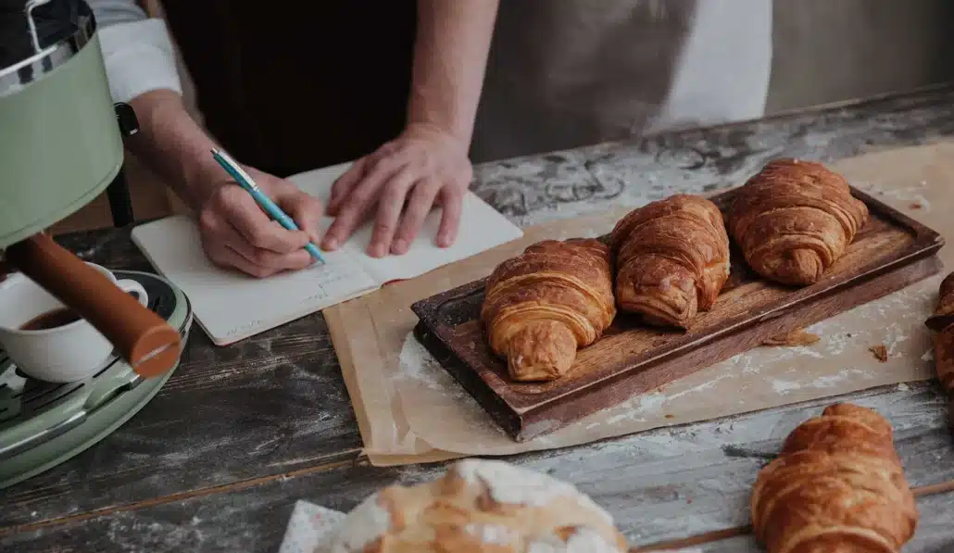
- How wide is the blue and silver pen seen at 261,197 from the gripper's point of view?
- 0.9 cm
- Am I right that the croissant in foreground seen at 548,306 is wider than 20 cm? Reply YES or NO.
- NO
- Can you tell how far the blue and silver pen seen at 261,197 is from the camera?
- 111.0 cm
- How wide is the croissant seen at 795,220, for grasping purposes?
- 9.3 cm
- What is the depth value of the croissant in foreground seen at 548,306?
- 96.0 cm
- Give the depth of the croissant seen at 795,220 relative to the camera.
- 103.0 cm
